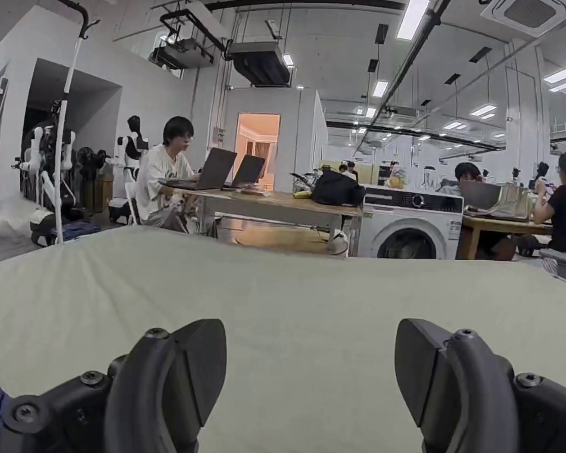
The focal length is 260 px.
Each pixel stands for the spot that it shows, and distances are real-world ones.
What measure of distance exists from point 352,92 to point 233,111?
13.436 ft

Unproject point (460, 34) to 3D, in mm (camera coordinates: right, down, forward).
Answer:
(4434, -4843, 4161)

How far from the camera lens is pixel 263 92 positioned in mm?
5829

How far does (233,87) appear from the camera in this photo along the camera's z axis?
6062 mm

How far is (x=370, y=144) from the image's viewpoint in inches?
292.89

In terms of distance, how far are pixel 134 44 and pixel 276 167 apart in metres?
4.642

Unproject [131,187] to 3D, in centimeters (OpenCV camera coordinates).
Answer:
(-113.9, -27.2, 170.2)

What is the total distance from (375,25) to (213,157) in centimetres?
666.6

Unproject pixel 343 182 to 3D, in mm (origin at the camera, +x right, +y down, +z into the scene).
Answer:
(301, -219, 1234)

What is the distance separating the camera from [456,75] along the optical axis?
20.296 ft

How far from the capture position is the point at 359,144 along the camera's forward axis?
7.440 metres

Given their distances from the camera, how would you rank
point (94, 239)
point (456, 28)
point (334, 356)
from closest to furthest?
point (334, 356), point (94, 239), point (456, 28)

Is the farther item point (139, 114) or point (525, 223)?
point (139, 114)

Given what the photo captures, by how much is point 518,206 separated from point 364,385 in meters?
1.532

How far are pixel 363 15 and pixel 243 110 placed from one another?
12.847 feet

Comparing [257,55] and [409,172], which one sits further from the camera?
[257,55]

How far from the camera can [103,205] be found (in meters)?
3.838

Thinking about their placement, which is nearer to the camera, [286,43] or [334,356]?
[334,356]

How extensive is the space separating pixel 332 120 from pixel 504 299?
8.147 metres

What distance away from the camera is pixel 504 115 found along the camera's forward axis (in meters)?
4.906

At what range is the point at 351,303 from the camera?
0.588 metres

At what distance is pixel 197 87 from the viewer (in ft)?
17.775

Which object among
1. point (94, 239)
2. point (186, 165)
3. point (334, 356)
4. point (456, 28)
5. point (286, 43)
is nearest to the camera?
point (334, 356)
